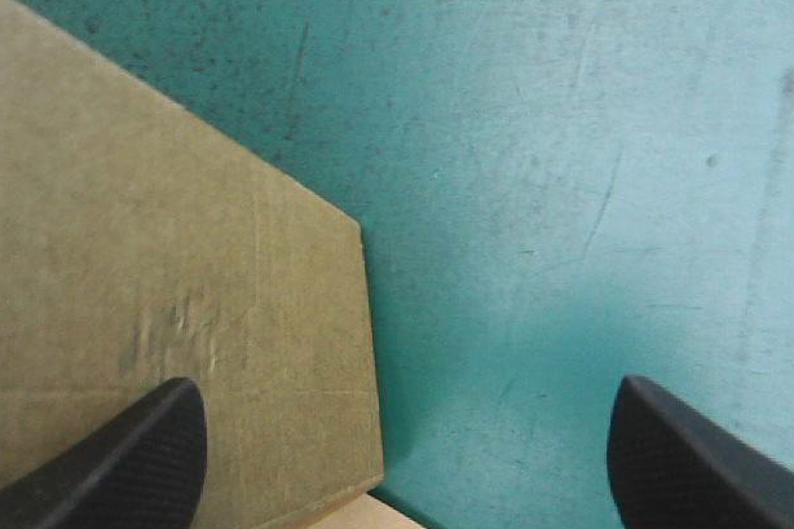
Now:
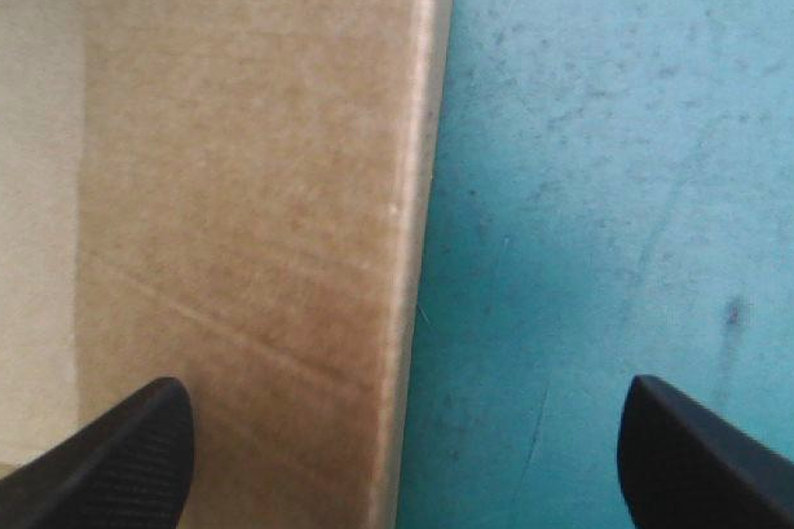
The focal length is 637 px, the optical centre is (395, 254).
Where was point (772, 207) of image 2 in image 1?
out of view
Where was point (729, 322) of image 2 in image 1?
[786, 90]
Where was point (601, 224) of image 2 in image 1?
[676, 12]
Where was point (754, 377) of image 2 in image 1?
out of view
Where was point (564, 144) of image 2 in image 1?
out of view
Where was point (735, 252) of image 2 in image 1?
[791, 32]
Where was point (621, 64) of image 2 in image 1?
out of view
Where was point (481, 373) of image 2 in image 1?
[565, 137]
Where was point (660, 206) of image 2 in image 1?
out of view
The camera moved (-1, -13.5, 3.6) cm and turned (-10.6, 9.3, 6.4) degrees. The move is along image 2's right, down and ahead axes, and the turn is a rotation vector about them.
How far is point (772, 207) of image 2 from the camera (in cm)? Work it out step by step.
In image 1: out of view, so can't triangulate
Depth by eye ≈ 19.2 cm
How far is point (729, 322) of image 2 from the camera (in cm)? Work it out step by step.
In image 1: (786, 90)
Lens distortion: small
Corrected for the turn = (786, 90) rotated by (10.6, -9.3, -6.4) degrees = (651, -62)
Shift in y = -62 − 322 = -384 px
Pixels from centre = -62 − 254 = -316 px
Depth = (focal length × move down − pixels from centre × move ahead) ÷ shift = (637 × (-13.5) − (-316) × 3.6) ÷ (-384) = (-8599.5 − (-1137.6)) ÷ (-384) = -7461.9 ÷ (-384) = 19.4 cm
